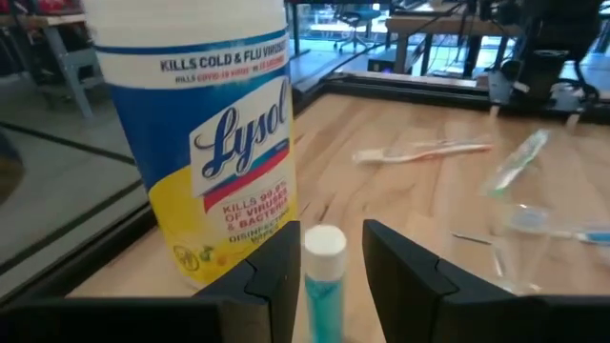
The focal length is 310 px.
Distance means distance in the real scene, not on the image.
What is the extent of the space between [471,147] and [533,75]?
0.19 metres

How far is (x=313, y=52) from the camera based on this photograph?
4414mm

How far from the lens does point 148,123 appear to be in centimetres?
16.1

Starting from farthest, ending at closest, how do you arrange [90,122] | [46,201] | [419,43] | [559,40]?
[90,122]
[419,43]
[46,201]
[559,40]

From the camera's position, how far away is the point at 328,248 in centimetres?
15.3

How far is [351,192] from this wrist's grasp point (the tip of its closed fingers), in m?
0.24

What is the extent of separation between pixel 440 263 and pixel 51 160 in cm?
304.2

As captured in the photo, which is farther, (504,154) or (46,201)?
(46,201)

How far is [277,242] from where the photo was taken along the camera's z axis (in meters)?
0.09

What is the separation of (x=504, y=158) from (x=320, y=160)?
237 mm

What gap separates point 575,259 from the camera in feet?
0.83

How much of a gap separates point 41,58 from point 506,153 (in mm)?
4061

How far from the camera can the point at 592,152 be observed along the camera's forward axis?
1.300 ft

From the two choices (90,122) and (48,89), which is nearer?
(90,122)

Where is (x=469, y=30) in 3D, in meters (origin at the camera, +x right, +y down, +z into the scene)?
(0.810, -0.720, 1.524)

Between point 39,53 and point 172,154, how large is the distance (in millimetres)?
3964

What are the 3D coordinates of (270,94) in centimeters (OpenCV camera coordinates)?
(-2.0, -4.4, 17.2)

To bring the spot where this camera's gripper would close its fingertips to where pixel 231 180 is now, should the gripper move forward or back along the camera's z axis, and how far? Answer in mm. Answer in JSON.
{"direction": "forward", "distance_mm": 70}

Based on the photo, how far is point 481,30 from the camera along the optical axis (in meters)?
1.50

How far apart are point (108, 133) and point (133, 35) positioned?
123.51 inches

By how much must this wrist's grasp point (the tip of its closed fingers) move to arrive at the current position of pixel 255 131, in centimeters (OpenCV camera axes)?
(-3.9, -4.3, 6.4)

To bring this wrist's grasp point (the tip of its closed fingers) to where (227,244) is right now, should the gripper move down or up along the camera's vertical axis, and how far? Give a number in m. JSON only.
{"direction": "down", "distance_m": 0.027}

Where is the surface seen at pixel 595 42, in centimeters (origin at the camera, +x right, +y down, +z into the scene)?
(40.3, -18.5, 42.8)

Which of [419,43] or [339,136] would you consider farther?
[419,43]

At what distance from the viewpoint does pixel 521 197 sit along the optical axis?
12.76 inches

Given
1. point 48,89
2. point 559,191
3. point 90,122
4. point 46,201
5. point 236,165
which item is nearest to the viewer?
point 236,165

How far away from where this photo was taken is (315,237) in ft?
0.53
